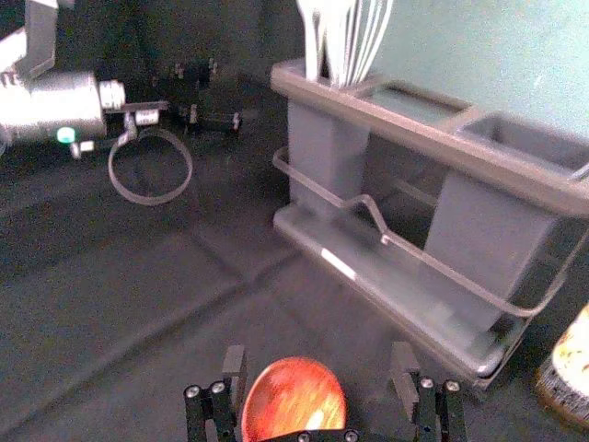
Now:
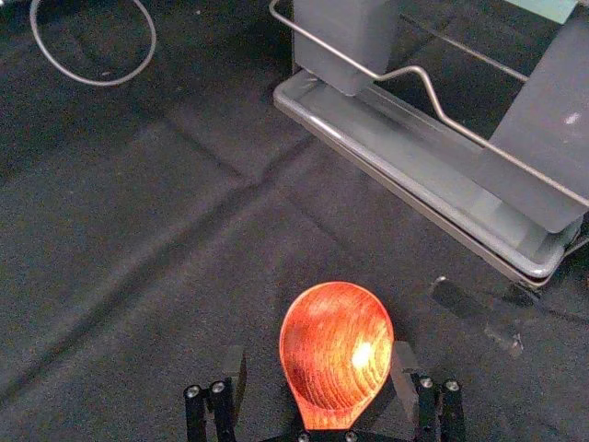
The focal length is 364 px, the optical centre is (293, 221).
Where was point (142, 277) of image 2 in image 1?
[141, 350]
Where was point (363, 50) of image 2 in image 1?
[335, 185]
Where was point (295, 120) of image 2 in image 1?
[288, 239]
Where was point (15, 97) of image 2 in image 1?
[78, 208]
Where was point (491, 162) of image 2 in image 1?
[428, 270]
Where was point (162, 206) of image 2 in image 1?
[171, 295]
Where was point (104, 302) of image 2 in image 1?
[105, 367]
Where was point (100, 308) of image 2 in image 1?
[101, 372]
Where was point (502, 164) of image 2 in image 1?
[434, 271]
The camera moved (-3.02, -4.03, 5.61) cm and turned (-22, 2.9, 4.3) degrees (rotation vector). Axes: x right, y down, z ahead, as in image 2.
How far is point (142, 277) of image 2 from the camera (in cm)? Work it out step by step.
Same point in image 1: (141, 350)
Lens distortion: small
With the camera's turn undone = (141, 350) rotated by (22, -2.9, -4.3) degrees = (134, 217)
Parallax in y = 217 − 277 = -60 px
Pixels from centre = 217 − 221 = -4 px
Depth = (focal length × move down − pixels from centre × move ahead) ÷ parallax = (364 × (-4.03) − (-4) × 5.61) ÷ (-60) = (-1466.92 − (-22.44)) ÷ (-60) = -1444.48 ÷ (-60) = 24.1 cm
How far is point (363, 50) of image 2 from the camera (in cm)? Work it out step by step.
Same point in image 1: (335, 185)
Lens distortion: small
With the camera's turn undone = (335, 185) rotated by (22, -2.9, -4.3) degrees = (311, 28)
Parallax in x = 311 − 363 = -52 px
Pixels from centre = 311 − 293 = 18 px
Depth = (focal length × move right − pixels from centre × move ahead) ÷ parallax = (364 × (-3.02) − 18 × 5.61) ÷ (-52) = (-1099.28 − 100.98) ÷ (-52) = -1200.26 ÷ (-52) = 23.1 cm
